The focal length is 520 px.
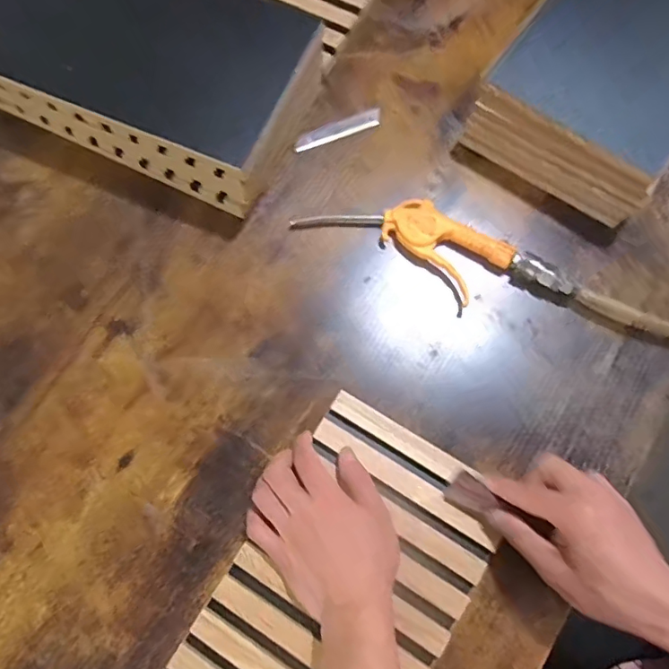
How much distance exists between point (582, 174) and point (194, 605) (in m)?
0.536

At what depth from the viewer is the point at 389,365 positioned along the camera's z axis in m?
0.506

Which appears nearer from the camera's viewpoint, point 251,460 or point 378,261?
point 251,460

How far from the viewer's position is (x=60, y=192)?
1.823ft

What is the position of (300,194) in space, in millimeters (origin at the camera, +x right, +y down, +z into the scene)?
(-36, -149, 554)

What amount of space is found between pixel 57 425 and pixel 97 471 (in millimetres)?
60

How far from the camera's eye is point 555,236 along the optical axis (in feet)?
1.761

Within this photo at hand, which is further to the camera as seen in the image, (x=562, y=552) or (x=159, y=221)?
(x=159, y=221)

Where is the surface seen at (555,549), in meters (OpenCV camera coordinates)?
(0.166, 0.162, 0.386)

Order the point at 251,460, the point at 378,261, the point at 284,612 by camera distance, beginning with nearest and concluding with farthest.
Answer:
the point at 284,612, the point at 251,460, the point at 378,261

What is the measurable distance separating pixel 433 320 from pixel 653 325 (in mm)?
204

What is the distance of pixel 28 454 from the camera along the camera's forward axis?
48.5cm

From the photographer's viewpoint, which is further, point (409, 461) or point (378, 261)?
point (378, 261)

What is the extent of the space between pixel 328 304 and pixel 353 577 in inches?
10.13

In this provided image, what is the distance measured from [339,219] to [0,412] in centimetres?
38.6

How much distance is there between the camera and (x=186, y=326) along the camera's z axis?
0.513 metres

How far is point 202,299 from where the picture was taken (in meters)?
0.522

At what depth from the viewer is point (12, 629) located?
44.8 centimetres

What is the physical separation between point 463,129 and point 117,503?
518 millimetres

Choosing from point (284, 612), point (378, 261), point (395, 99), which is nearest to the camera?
point (284, 612)

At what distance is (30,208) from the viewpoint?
552 millimetres

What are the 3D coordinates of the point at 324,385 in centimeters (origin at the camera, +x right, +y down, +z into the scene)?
(-1.0, 5.0, 50.3)

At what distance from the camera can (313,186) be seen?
556 mm
